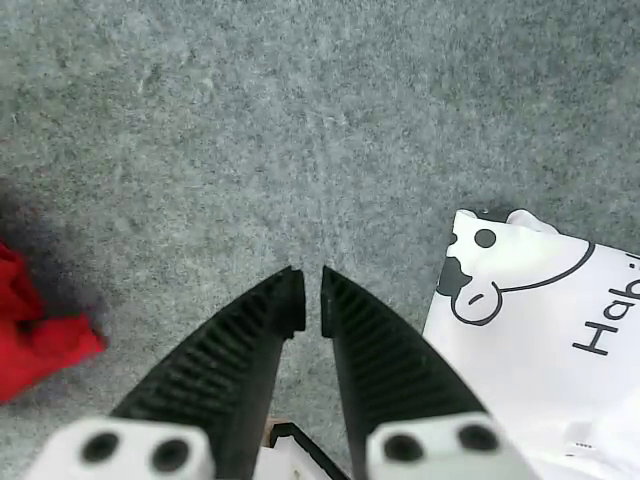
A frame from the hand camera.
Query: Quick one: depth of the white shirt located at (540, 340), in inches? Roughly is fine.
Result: 9 in
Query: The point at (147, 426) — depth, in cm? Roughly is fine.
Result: 8 cm
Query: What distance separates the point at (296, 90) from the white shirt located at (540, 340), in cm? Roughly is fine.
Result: 18 cm
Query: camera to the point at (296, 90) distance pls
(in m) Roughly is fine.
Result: 0.23 m
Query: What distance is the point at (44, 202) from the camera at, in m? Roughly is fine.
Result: 0.25 m
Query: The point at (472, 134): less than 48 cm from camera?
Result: yes
